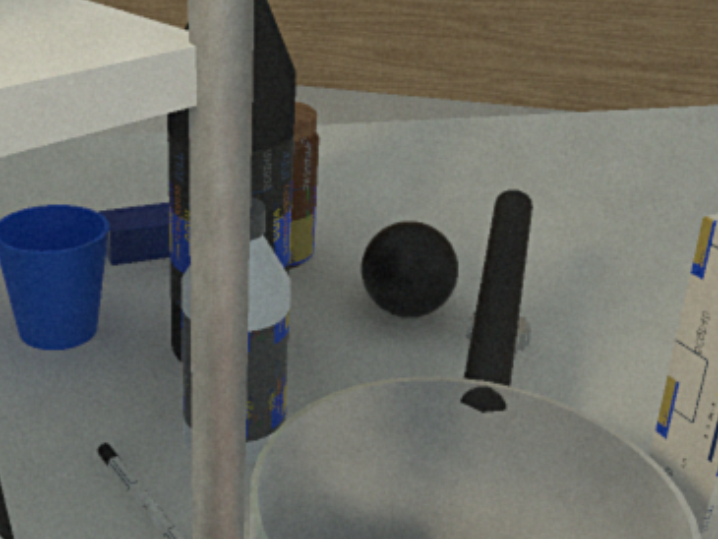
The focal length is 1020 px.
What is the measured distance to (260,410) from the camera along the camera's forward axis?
1.814ft

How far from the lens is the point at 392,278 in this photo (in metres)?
0.69

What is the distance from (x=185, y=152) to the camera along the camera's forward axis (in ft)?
1.91

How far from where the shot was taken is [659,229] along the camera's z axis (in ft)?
2.91

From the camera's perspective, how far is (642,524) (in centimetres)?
44.6

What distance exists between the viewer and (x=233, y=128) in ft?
0.87
